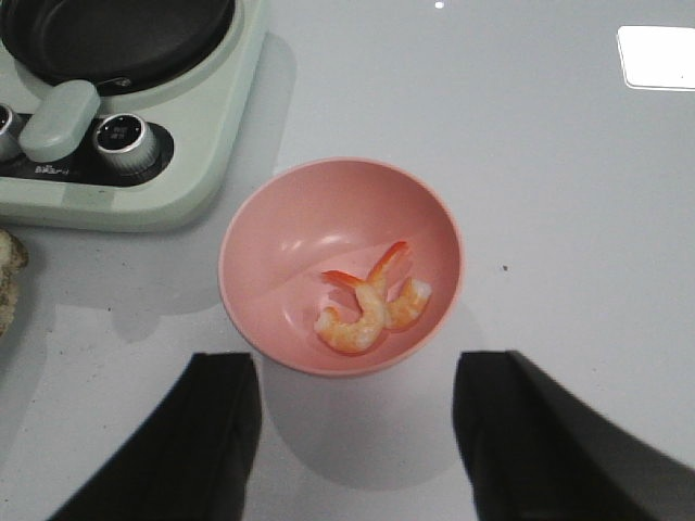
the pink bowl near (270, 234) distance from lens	330 millimeters
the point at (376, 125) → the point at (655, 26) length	257 millimeters
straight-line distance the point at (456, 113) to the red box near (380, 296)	not found
